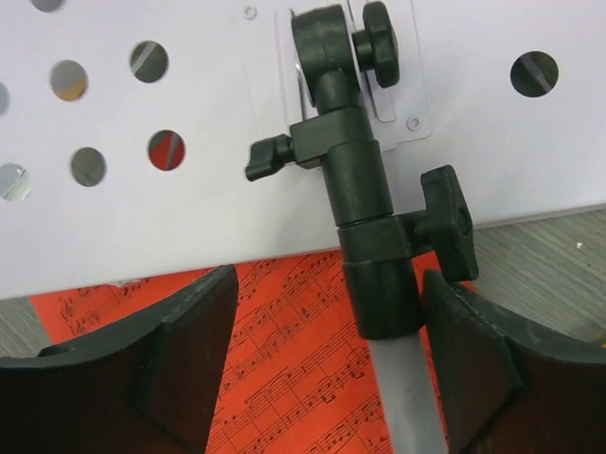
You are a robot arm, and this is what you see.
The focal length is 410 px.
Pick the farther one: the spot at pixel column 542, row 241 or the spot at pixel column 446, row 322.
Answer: That would be the spot at pixel column 542, row 241.
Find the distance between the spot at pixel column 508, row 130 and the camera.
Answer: About 16.1 cm.
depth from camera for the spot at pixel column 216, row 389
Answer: 12.9 cm.
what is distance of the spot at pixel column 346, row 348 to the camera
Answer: Roughly 22.1 cm from the viewpoint.
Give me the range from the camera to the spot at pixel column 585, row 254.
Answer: The depth is 19.6 cm.
